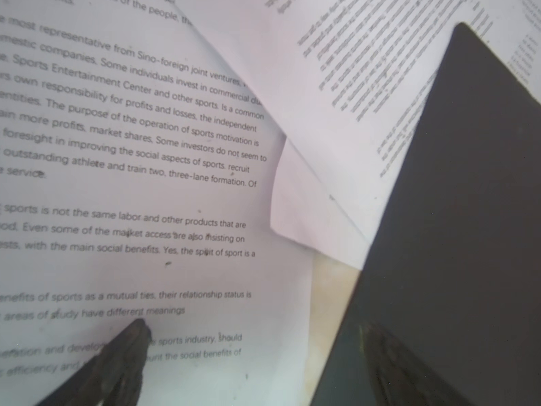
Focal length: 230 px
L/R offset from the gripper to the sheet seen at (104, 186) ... Left: 59 mm
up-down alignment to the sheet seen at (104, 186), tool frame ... Up: 52 mm
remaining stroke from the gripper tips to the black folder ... 53 mm
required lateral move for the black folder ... Right
